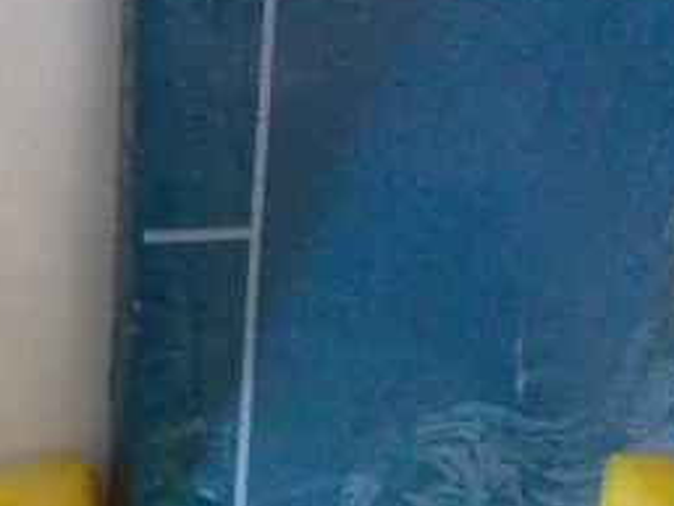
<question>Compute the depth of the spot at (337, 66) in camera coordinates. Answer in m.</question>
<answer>The spot at (337, 66) sits 0.08 meters from the camera.</answer>
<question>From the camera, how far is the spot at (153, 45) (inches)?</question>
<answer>The estimated depth of the spot at (153, 45) from the camera is 3 inches.</answer>
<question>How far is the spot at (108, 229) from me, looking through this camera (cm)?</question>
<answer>The spot at (108, 229) sits 9 centimeters from the camera.</answer>
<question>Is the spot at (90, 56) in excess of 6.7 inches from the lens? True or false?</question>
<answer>false</answer>
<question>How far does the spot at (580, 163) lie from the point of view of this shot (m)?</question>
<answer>The range from the camera to the spot at (580, 163) is 0.09 meters.</answer>
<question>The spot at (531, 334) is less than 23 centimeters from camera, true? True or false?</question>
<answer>true</answer>
